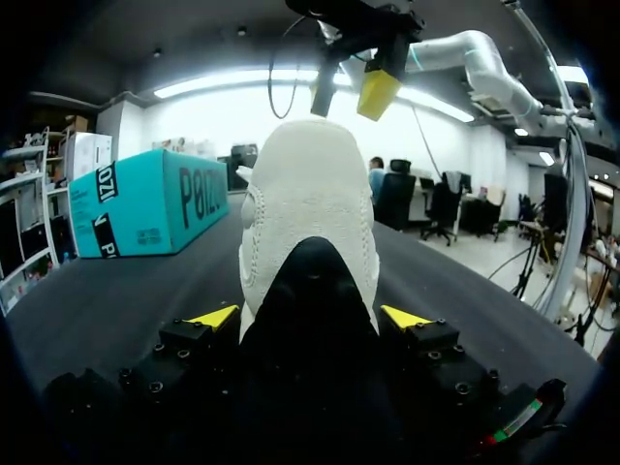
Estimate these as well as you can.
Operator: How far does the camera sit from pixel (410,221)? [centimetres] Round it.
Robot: 353 centimetres.
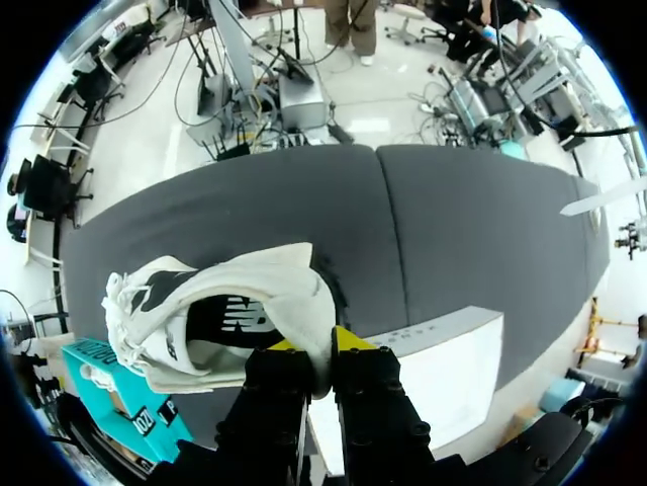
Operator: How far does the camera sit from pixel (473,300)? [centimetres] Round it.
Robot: 38 centimetres.
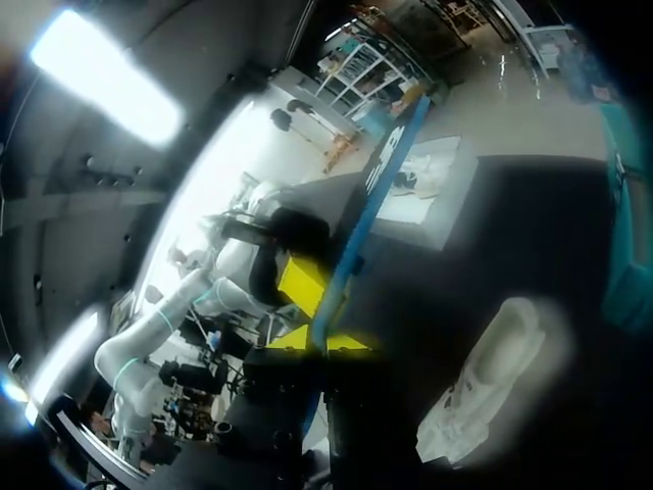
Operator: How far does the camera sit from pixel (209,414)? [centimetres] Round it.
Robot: 279 centimetres.
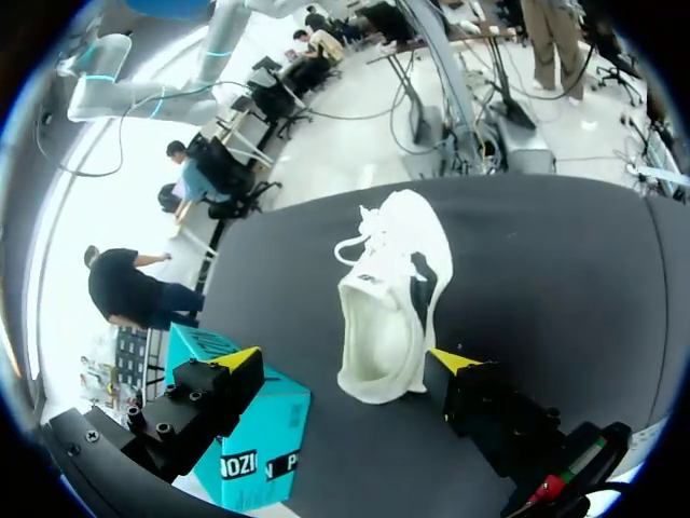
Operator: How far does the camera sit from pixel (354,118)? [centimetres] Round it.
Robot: 210 centimetres.
